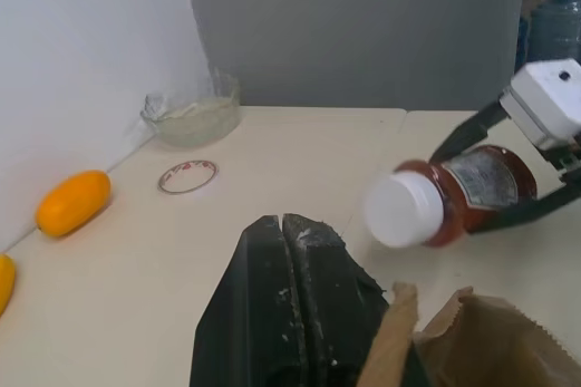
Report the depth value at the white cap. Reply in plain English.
The white cap sits 28.9cm from the camera.

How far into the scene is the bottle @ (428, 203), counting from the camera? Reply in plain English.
The distance from the camera to the bottle @ (428, 203) is 28.5cm.

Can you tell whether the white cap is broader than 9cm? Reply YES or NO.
NO.

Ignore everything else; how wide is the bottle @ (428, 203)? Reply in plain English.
From the image, the width of the bottle @ (428, 203) is estimated at 5.3cm.

